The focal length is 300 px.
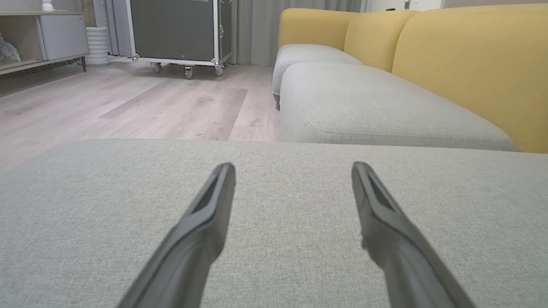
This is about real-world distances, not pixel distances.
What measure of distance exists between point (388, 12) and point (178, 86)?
1.627 metres

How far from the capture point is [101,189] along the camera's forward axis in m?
0.338

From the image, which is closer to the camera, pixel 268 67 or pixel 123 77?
pixel 123 77

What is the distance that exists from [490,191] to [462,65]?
2.780ft

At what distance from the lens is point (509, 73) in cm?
78.6

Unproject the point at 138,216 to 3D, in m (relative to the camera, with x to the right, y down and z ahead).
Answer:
(-0.128, 0.059, 0.291)

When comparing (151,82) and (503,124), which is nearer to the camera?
(503,124)

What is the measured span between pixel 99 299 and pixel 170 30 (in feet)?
8.717

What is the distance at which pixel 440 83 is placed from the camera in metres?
1.134

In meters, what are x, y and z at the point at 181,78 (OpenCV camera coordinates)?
(-0.813, -0.666, 2.652)

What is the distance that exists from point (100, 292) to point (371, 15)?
2.332 m

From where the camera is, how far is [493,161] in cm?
45.3

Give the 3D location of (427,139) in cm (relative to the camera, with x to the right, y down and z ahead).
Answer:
(35.9, -3.5, 67.5)

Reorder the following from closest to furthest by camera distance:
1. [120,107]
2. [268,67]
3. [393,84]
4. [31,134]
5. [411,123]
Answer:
[411,123]
[393,84]
[31,134]
[120,107]
[268,67]

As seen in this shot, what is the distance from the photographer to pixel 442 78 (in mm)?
1128

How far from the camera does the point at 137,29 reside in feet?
8.180

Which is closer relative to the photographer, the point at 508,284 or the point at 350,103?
the point at 508,284

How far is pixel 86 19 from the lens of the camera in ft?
9.609

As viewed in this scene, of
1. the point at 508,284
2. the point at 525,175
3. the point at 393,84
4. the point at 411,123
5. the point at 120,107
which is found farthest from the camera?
the point at 120,107

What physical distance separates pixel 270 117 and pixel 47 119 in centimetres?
117.9

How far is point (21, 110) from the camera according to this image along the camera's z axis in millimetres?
1693

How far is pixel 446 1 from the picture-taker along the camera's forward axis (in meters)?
1.669

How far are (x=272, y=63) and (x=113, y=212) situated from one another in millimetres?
3580
